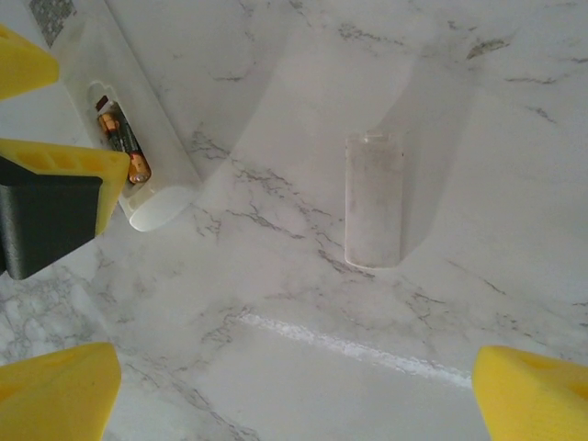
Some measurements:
Prompt: In which direction, left or right, would the remote control travel across the frame if it were taken away from the middle? Format: JSON
Response: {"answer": "left"}

Prompt: With pixel x increasing to the right, is the image centre's x minus the remote control's x-coordinate negative or positive? Format: JSON
Response: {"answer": "positive"}

